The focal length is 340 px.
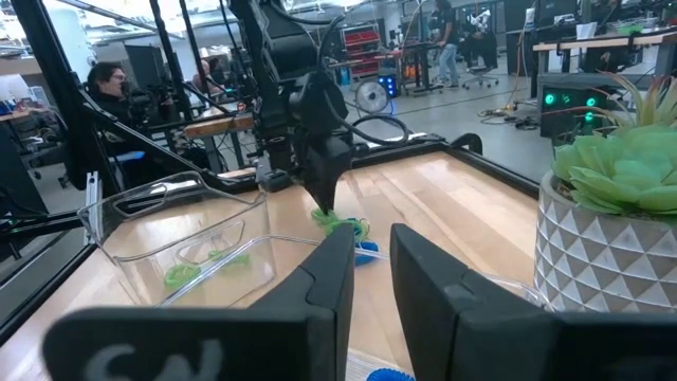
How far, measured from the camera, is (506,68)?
4.433 metres

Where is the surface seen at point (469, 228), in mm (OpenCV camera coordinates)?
(185, 51, 481)

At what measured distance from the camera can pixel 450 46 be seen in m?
4.469

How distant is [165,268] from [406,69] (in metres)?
4.615

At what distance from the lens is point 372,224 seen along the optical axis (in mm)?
533

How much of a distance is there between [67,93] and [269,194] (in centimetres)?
43.2

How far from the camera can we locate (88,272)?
53.5cm

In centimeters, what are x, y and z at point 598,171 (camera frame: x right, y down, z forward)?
(18.4, -1.4, 23.9)

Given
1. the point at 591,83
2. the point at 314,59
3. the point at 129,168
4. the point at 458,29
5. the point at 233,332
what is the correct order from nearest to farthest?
1. the point at 233,332
2. the point at 314,59
3. the point at 129,168
4. the point at 591,83
5. the point at 458,29

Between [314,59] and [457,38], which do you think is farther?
[457,38]

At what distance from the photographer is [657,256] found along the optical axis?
207mm

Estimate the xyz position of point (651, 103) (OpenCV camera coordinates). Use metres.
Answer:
(0.232, -0.065, 0.251)

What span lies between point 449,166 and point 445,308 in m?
0.704

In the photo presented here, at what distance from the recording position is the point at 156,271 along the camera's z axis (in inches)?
13.26

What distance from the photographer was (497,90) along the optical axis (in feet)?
14.063

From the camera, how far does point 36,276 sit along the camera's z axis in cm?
54.3

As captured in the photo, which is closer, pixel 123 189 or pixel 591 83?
pixel 123 189

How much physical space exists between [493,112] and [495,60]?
1.007 meters

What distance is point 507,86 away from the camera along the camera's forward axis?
4262 millimetres

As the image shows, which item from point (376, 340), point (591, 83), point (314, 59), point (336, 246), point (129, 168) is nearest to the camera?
point (336, 246)

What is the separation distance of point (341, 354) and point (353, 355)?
0.252m

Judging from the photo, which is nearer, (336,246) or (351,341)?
(336,246)

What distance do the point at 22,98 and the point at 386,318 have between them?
16.759 feet
